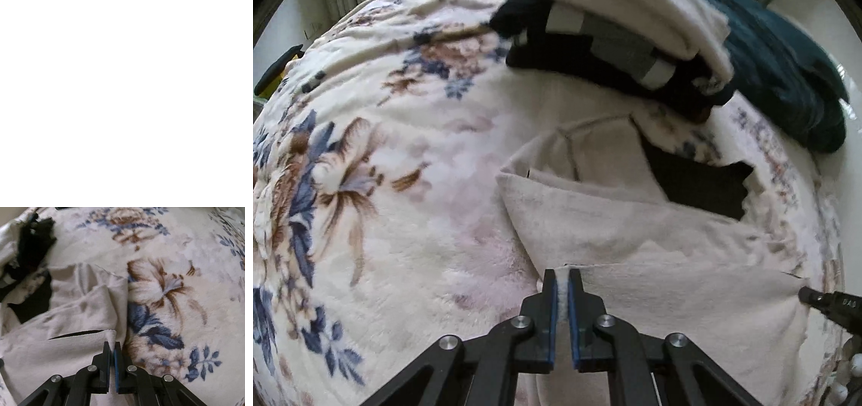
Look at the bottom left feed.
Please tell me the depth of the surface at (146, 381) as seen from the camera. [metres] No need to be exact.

0.06

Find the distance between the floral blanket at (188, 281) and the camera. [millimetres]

185

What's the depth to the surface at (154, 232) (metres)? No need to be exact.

0.22

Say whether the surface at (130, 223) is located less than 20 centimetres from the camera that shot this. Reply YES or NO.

NO.

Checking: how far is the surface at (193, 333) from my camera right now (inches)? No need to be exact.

6

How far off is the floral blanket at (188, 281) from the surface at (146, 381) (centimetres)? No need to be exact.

19

